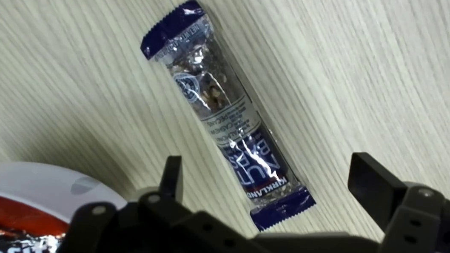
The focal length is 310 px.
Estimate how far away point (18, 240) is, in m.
0.186
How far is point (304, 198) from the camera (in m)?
0.221
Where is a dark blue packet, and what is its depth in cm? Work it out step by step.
Pixel: (226, 122)
Opposite edges: (165, 16), (282, 220)
Size in pixels = √((282 − 165)² + (220 − 16)²) = 235 px
True size ≈ 16.1 cm
Depth = focal length × true size / size in pixels = 310 × 16.1 / 235 = 21.2 cm
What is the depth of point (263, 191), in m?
0.214
